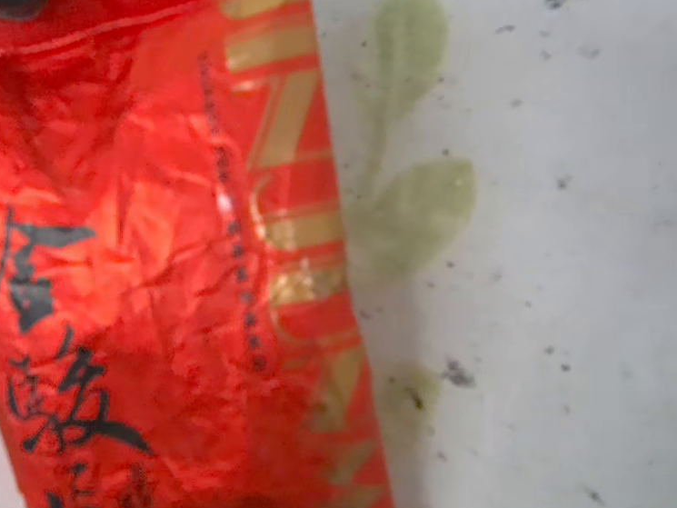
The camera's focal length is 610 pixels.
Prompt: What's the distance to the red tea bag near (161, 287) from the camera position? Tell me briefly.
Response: The camera is 75 millimetres from the red tea bag near (161, 287).

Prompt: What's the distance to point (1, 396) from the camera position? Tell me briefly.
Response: The camera is 75 millimetres from point (1, 396).

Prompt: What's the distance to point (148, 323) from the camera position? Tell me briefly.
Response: The camera is 75 millimetres from point (148, 323).

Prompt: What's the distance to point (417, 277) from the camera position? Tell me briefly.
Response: The camera is 108 millimetres from point (417, 277).

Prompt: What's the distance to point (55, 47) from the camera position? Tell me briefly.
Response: The camera is 76 millimetres from point (55, 47).

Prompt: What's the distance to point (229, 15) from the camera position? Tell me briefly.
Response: The camera is 77 millimetres from point (229, 15).

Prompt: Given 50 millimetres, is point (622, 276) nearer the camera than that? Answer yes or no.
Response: No.

